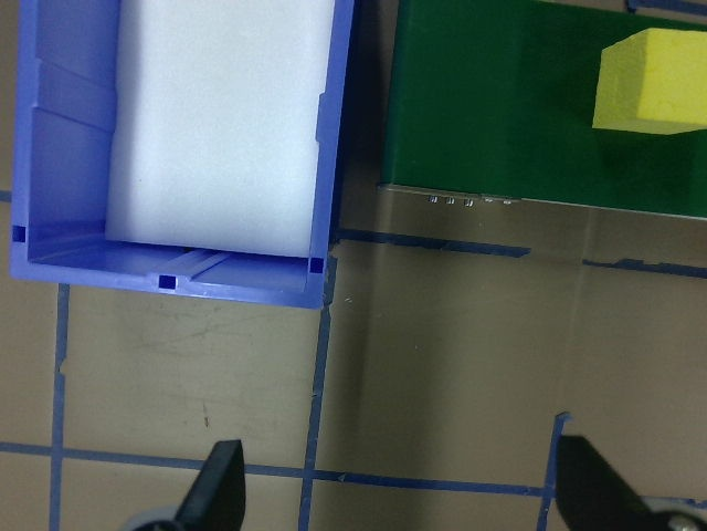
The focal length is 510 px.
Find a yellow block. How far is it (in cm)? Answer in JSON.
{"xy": [652, 91], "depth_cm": 33.5}
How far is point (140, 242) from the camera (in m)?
0.426
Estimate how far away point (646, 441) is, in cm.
50.6
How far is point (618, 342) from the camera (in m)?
0.491
